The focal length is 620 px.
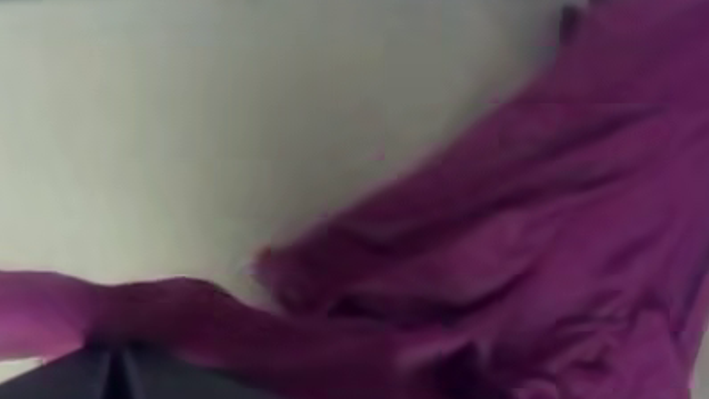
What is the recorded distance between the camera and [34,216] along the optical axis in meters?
0.303

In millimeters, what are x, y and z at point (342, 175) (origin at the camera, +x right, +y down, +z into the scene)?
(-8, -16, 429)

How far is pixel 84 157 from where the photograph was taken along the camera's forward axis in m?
0.338

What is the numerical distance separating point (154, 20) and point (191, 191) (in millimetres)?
147

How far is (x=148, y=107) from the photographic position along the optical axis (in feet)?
1.241

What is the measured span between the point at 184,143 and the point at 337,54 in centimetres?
17.3

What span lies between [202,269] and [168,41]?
0.177m

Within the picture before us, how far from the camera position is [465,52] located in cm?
59.4

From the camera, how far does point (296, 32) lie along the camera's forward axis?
0.486 metres

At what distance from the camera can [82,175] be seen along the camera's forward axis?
331 mm

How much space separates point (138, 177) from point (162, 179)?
0.016 metres

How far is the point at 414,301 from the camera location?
1.155 feet

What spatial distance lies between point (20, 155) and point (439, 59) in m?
0.382

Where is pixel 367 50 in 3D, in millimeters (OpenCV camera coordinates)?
(16, -124, 517)

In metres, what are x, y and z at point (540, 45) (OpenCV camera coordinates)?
(0.229, -0.171, 0.686)

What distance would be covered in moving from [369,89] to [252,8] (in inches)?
4.52

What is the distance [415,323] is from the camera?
0.351 metres

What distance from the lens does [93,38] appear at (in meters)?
0.387
